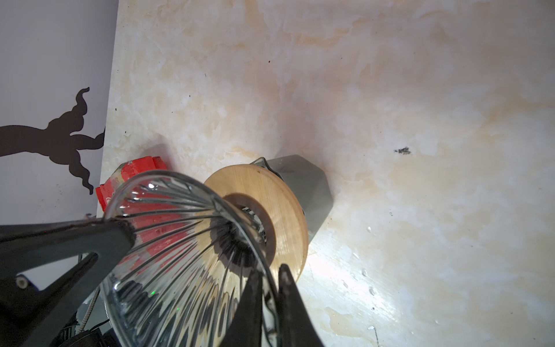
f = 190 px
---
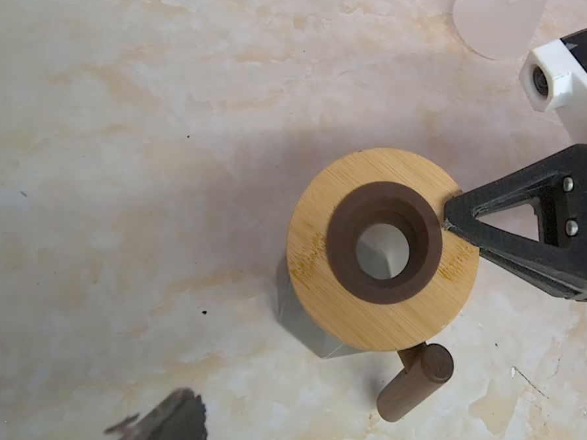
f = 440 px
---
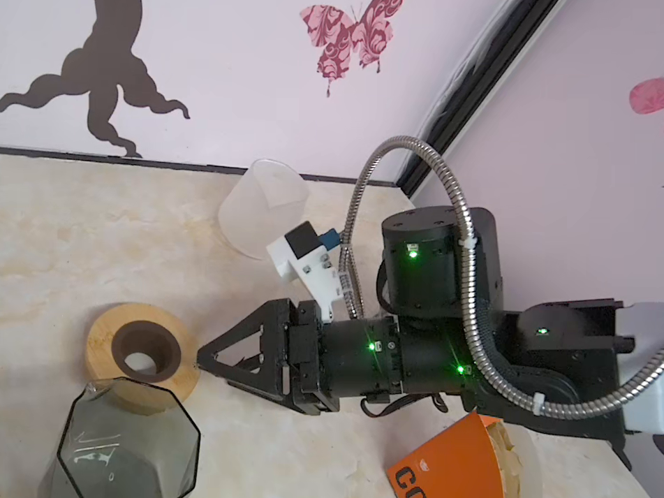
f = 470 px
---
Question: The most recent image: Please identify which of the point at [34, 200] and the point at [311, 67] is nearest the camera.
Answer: the point at [34, 200]

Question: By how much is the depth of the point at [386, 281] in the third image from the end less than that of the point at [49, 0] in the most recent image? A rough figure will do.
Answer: 26 centimeters

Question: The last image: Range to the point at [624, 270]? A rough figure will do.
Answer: about 76 centimeters

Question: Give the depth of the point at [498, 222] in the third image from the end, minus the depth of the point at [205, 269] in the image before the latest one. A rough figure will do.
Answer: -17 centimeters

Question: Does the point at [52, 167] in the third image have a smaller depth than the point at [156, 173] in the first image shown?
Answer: nope

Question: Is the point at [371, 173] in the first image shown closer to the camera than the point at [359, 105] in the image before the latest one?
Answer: yep

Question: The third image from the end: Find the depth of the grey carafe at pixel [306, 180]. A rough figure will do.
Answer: about 23 centimeters

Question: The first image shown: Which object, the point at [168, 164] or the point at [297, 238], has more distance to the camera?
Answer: the point at [168, 164]

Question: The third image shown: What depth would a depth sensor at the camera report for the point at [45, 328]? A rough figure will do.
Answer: about 36 centimeters

